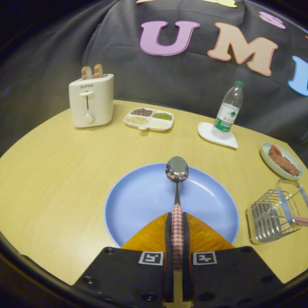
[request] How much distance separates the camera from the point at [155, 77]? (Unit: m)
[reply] 0.638 metres.
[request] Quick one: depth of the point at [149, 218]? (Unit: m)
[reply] 0.185 metres.
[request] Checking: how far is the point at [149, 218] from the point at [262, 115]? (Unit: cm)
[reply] 78.7 centimetres.
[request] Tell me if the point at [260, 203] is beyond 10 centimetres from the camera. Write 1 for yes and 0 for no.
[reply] 1
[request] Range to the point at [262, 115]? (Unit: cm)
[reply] 56.9 centimetres.
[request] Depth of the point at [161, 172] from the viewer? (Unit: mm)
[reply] 258 millimetres.
